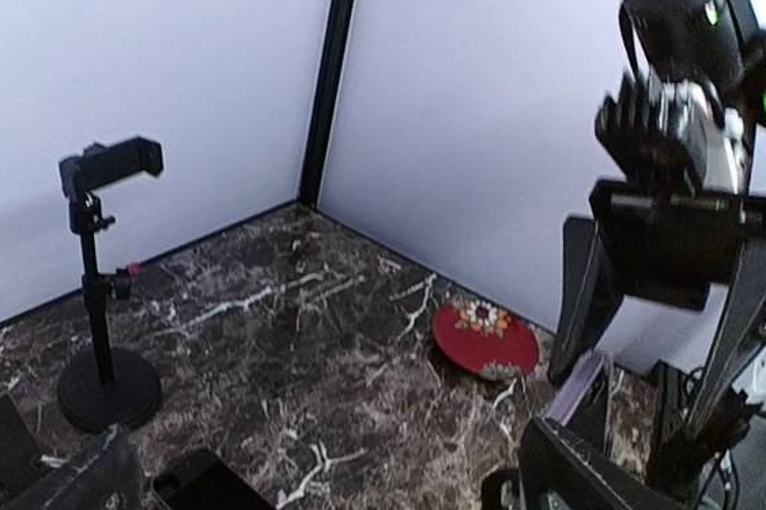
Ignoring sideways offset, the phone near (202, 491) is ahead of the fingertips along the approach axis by 15.5 cm.
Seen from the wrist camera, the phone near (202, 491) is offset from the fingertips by 10.8 cm left.
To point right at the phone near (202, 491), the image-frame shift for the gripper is down.
